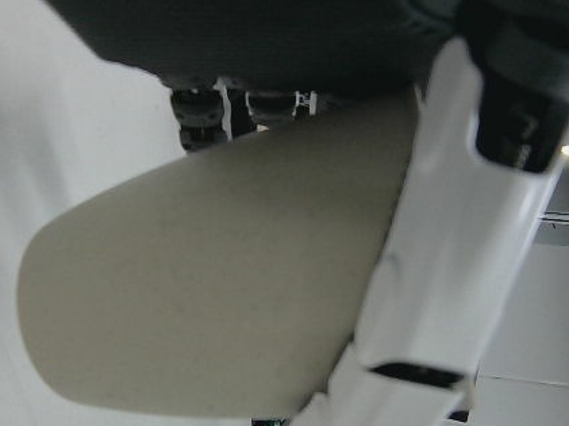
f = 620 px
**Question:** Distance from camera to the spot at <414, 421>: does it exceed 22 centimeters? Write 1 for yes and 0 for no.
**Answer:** 0

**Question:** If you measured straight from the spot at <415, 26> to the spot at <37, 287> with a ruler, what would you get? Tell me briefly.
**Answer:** From the spot at <415, 26> to the spot at <37, 287> it is 9.7 centimeters.

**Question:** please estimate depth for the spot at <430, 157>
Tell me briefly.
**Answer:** The spot at <430, 157> has a depth from the camera of 8.0 centimeters.

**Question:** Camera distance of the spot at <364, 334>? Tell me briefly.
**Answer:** Seen from the camera, the spot at <364, 334> lies at a depth of 9.2 centimeters.

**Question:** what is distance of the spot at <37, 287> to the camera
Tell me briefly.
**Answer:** Seen from the camera, the spot at <37, 287> lies at a depth of 13.5 centimeters.

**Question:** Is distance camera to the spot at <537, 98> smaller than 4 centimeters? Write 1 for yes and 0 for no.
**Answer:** 0

